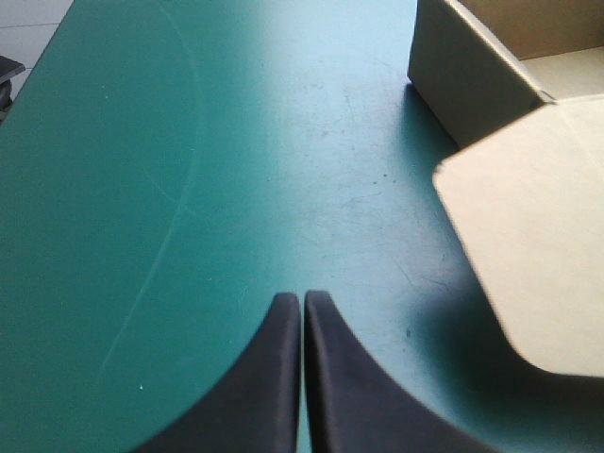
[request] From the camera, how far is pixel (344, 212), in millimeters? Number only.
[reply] 386
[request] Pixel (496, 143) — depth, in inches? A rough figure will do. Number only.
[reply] 11
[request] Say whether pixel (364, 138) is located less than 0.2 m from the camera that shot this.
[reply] no
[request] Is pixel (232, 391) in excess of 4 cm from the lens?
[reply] yes
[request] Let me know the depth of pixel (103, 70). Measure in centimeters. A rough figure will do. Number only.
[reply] 54
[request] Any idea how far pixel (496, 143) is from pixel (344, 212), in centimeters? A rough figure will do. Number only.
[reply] 14
